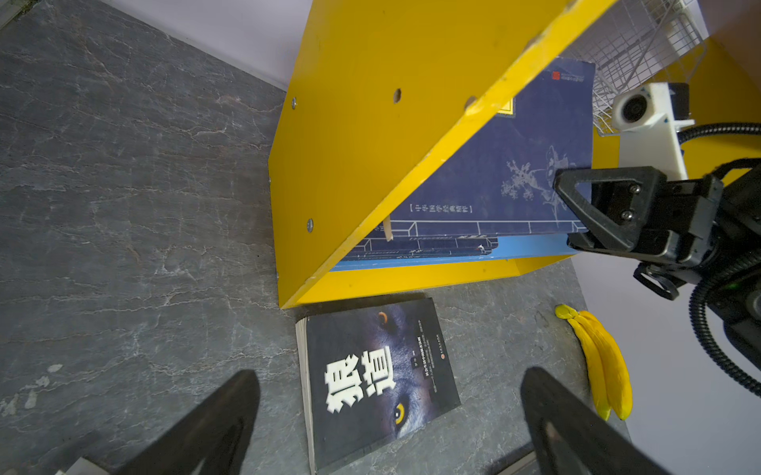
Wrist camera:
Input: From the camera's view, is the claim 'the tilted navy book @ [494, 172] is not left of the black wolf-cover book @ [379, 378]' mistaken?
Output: No
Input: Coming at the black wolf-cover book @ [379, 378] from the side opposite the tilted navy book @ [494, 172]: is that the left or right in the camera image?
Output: Left
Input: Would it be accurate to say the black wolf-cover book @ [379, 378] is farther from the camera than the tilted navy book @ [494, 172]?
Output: Yes
